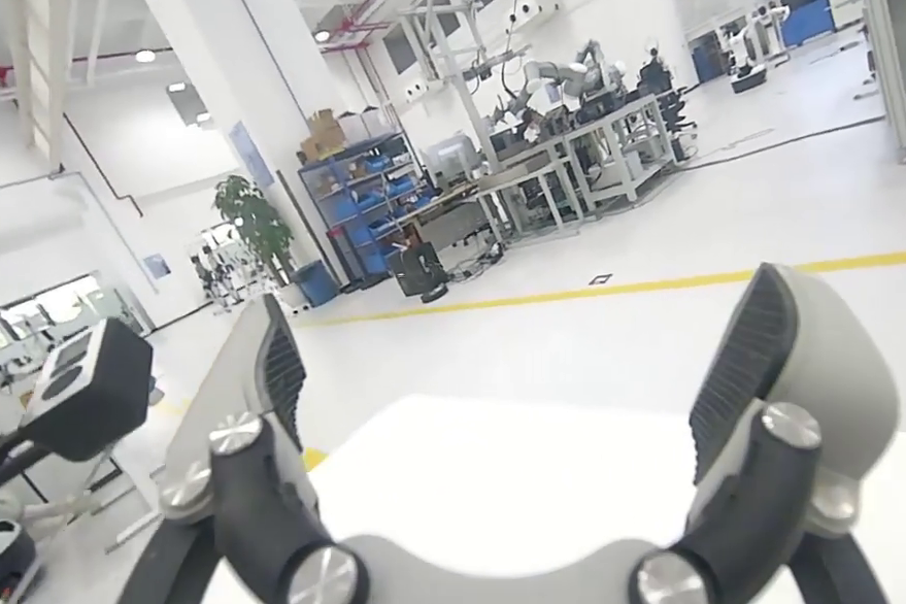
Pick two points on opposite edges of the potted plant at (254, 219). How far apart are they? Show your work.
Physical size ≈ 123.2 cm
Edges: (223, 181), (293, 268)
Size in the image = √((293 - 223)² + (268 - 181)²) = 112 px
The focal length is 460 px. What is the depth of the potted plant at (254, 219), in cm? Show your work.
Depth = focal length × physical size / size in the image = 460 × 123.2 / 112 = 506.0 cm
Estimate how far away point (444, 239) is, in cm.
480.6
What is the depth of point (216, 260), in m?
6.02
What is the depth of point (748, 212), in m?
2.72
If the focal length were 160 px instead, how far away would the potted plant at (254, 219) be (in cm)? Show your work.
Depth = focal length × physical size / size in the image = 160 × 123.2 / 112 = 176.0 cm
